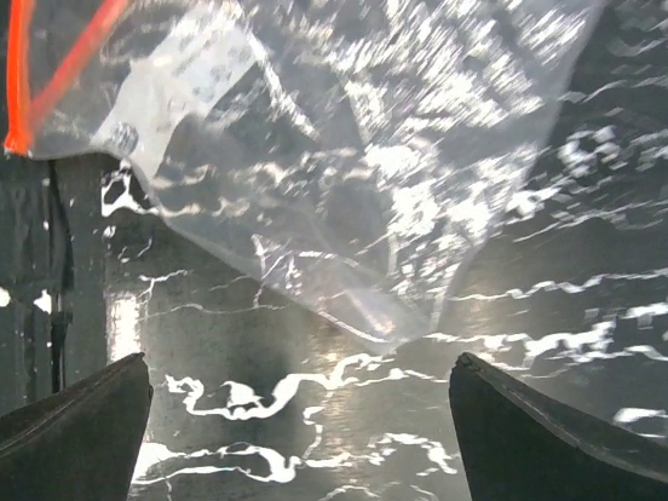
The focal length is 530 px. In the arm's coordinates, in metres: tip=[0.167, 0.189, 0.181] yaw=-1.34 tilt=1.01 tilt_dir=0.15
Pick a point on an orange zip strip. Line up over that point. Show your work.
Orange zip strip: at (28, 114)
Where the gripper would land: (265, 364)
Error right in the image ≈ -0.132 m
Error up in the image ≈ 0.137 m
Image right, in the arm's axes = (cos(yaw), sin(yaw)) = (cos(-1.34), sin(-1.34)) = (0.229, -0.973)
Image up, in the arm's axes = (-sin(yaw), cos(yaw)) = (0.973, 0.229)
Move = error right × image right + error up × image up = -0.132 × (0.229, -0.973) + 0.137 × (0.973, 0.229) = (0.103, 0.160) m
Goal = tip + move = (0.167, 0.189) + (0.103, 0.160) = (0.270, 0.349) m
Distance to move = √(0.103² + 0.160²) = 0.190 m
Lined up before the move (within 0.02 m)? 0.190 ≥ 0.02, so no
